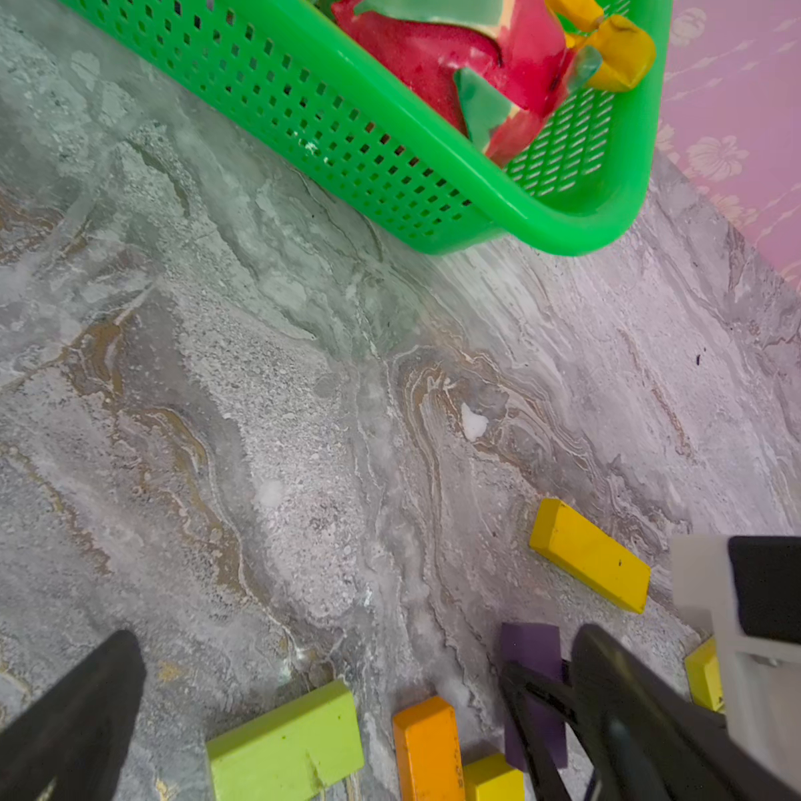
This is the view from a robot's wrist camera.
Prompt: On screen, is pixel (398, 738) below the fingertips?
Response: yes

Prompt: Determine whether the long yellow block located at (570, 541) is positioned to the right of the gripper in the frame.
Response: yes

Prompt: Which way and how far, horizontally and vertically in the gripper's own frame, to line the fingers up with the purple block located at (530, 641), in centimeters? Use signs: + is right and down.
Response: 9.3, 13.2

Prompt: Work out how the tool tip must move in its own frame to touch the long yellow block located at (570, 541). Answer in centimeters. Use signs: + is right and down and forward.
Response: 12.6, 10.4, 13.7

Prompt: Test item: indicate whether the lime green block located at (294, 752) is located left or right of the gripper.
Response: left

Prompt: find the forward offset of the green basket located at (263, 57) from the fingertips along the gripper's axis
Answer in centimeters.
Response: 14.0

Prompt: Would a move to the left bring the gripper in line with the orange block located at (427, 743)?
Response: no

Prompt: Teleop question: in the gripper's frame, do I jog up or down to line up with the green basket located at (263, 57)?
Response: up

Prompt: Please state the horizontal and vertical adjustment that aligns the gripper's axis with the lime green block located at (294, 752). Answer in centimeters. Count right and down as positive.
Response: -2.5, 11.2

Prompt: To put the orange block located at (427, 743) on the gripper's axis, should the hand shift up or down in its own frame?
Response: down

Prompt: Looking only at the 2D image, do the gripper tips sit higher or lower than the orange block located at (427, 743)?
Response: higher

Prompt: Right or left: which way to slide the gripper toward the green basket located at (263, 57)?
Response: left

